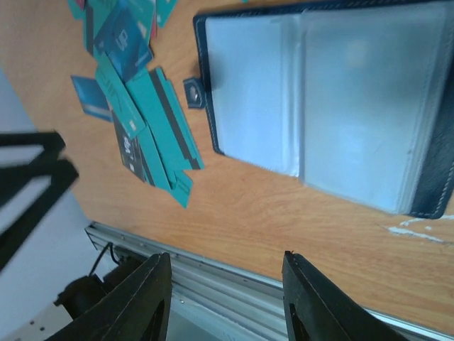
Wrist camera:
When listing objects in order starting from the image's right edge, does the blue card at pixel (118, 38) come before or after the gripper?
After
Suppose a half-photo thumbnail must exclude the blue card at pixel (118, 38). Which half, left or right, should it show?
Right
